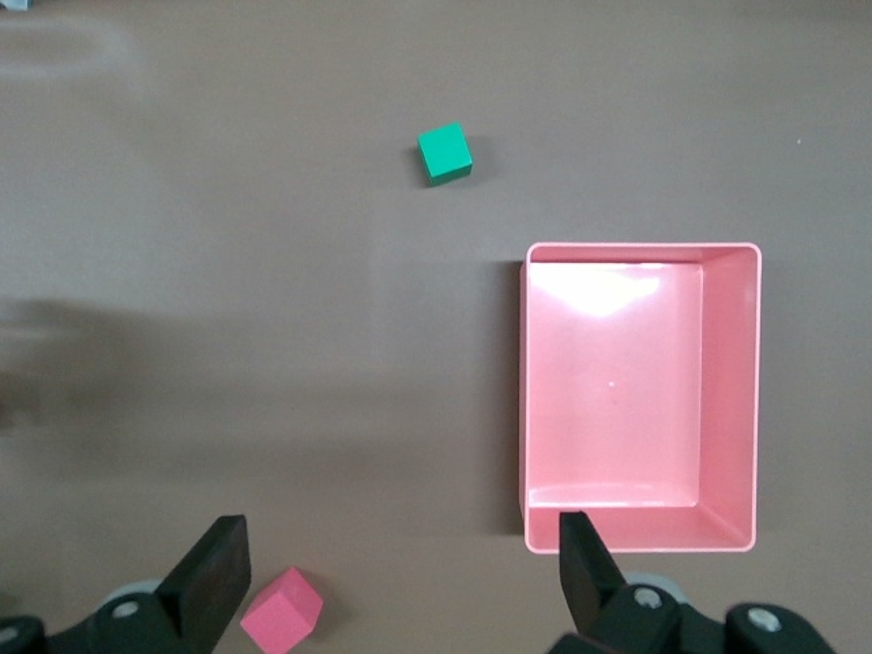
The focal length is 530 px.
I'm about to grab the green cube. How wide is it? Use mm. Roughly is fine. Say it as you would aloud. Forty-nine millimetres.
